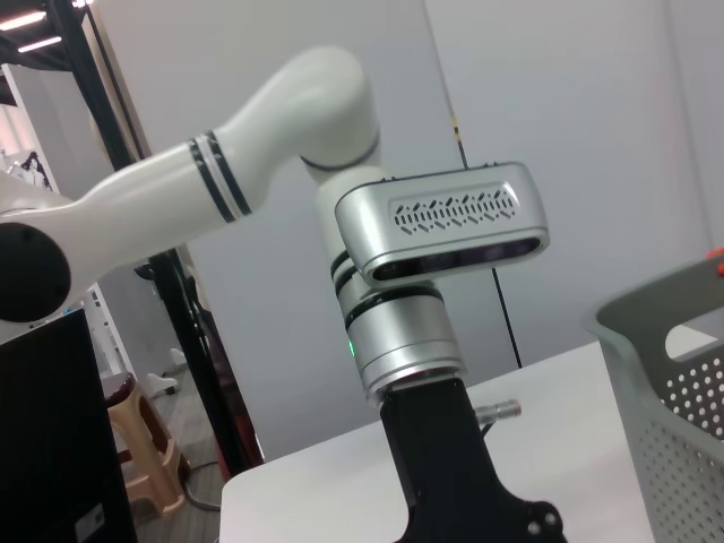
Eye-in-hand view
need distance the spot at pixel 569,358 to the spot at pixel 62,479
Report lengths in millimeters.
632
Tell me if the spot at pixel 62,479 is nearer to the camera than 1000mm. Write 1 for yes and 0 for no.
1
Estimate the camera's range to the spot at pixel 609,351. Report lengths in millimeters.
413
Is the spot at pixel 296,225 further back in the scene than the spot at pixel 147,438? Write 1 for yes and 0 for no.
0
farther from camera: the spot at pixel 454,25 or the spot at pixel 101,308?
spot at pixel 101,308
